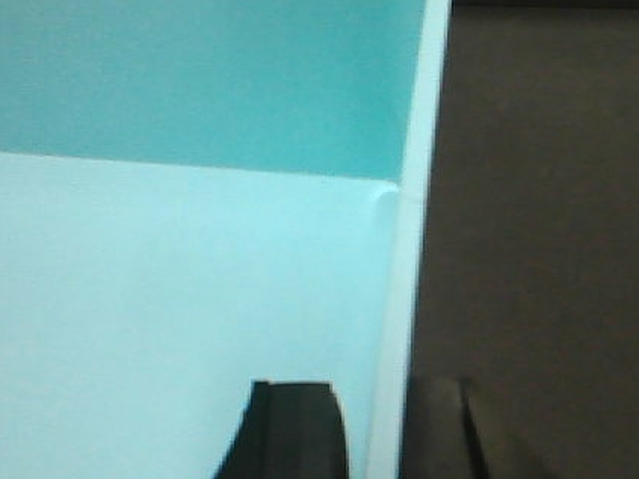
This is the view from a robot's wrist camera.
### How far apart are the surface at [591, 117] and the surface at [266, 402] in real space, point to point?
Approximately 75.4 centimetres.

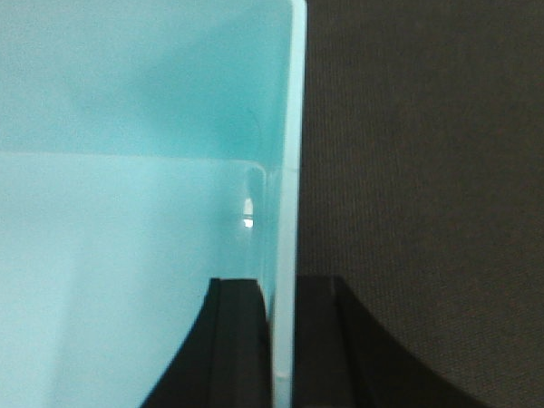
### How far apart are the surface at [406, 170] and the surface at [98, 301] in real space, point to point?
Approximately 17.3 centimetres.

